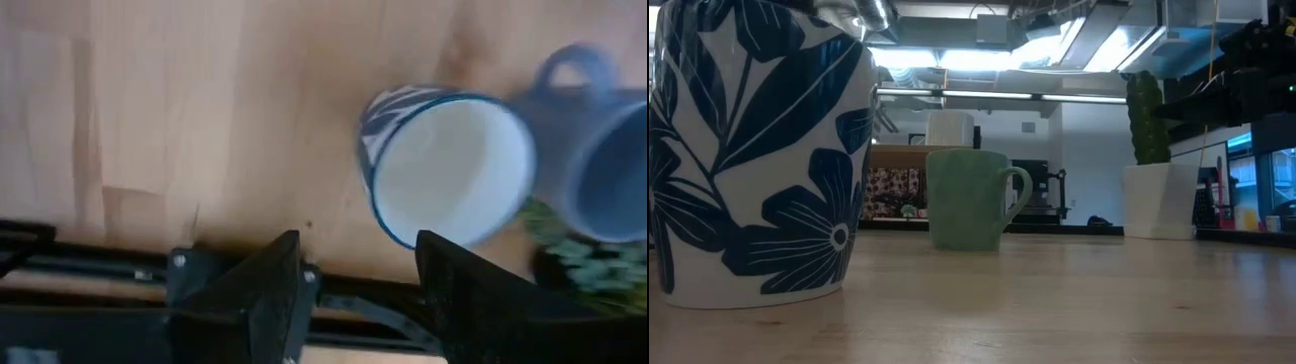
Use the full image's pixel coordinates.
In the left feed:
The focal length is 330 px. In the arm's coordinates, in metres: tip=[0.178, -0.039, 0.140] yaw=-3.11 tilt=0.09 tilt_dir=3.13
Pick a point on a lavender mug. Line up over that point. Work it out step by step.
Lavender mug: at (597, 151)
Going straight down, the gripper lands at: (321, 141)
Gap right in the picture: about 0.153 m
Gap up in the picture: about 0.008 m, ignoring height (the point only appears below the landing spot because of the viewpoint)
Picture right, in the arm's axes = (cos(yaw), sin(yaw)) = (cos(-3.11), sin(-3.11)) = (-1.000, -0.032)
Picture up, in the arm's axes = (-sin(yaw), cos(yaw)) = (0.032, -1.000)
Move = gap right * picture right + gap up * picture up = 0.153 * (-1.000, -0.032) + 0.008 * (0.032, -1.000) = (-0.153, -0.013) m
New position = tip + move = (0.178, -0.039) + (-0.153, -0.013) = (0.025, -0.052) m
Length of the move = sqrt((-0.153)^2 + (-0.013)^2) = 0.154 m
Lined up to begin with (within 0.02 m)? 0.154 >= 0.02, so no
